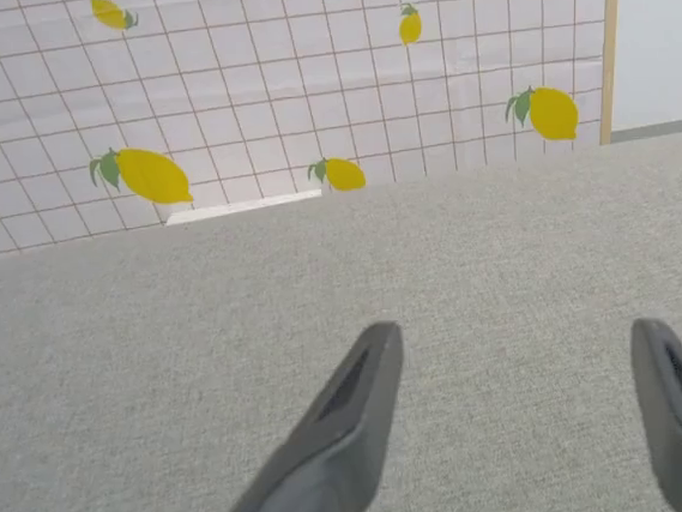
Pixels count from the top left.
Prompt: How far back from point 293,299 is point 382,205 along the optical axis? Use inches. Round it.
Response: about 3 inches

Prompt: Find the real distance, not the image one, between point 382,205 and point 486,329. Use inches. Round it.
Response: about 6 inches

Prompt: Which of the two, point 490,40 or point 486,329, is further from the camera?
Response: point 490,40

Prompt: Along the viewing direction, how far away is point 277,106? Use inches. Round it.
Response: about 34 inches

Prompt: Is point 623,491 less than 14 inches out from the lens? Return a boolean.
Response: true

